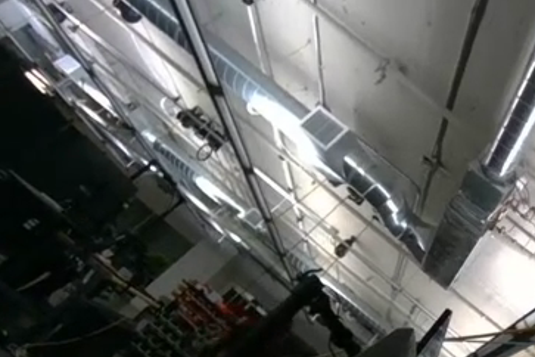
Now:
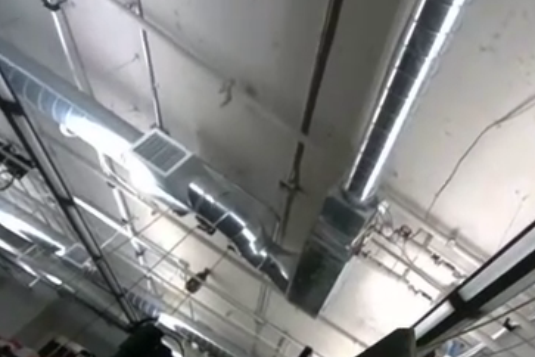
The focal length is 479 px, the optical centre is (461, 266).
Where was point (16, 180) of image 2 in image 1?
[214, 152]
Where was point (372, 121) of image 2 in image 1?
[517, 95]
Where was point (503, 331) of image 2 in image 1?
out of view
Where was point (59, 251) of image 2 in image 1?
[240, 214]
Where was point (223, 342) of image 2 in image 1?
[362, 305]
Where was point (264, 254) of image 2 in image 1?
[404, 225]
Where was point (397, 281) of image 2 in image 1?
[529, 258]
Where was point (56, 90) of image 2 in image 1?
[247, 74]
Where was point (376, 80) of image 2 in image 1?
[524, 52]
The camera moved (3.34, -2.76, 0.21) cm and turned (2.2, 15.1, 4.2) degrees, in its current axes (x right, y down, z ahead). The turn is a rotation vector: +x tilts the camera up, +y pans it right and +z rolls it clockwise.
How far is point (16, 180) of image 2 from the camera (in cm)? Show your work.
Match in image 1: (214, 152)
Lens distortion: too large to triangulate
Depth by eye: about 450.8 cm
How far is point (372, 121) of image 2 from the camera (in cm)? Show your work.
Match in image 1: (517, 95)
Lens distortion: small
Without the rotation = (517, 95) rotated by (-2.2, -15.1, -4.2) degrees = (378, 115)
Disparity in x = 378 - 372 = 6 px, too small to triangulate
Depth by eye: about 245.6 cm
